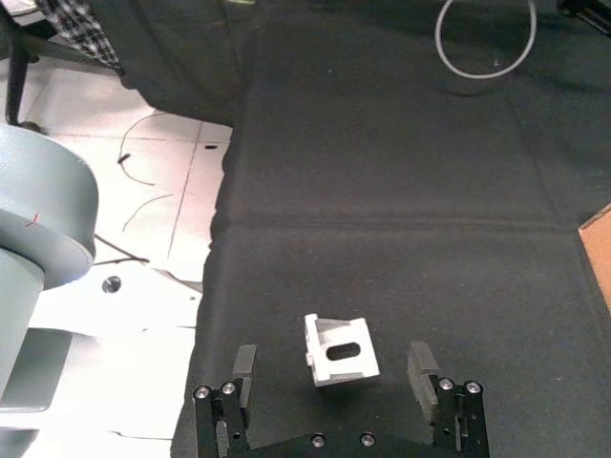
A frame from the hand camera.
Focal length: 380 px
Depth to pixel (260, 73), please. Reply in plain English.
In camera coordinates, pixel (260, 73) has a depth of 35.0 cm.
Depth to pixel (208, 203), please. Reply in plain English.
In camera coordinates, pixel (208, 203) has a depth of 102.7 cm.
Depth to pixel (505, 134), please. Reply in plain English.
In camera coordinates, pixel (505, 134) has a depth of 32.1 cm.
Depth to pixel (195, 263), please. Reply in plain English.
In camera coordinates, pixel (195, 263) has a depth of 94.8 cm.
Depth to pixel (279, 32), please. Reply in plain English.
In camera coordinates, pixel (279, 32) has a depth of 37.6 cm.
